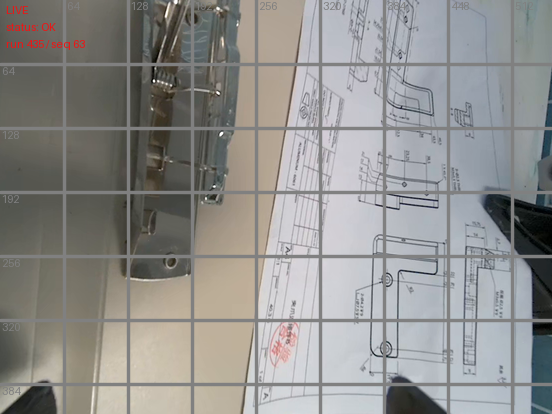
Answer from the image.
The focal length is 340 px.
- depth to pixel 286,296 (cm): 18.5
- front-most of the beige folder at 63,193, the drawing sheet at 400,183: beige folder
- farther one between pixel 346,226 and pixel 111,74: pixel 346,226
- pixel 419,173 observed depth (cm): 26.4
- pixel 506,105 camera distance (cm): 49.4
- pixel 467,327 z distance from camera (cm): 24.1
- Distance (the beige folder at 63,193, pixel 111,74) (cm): 4.0
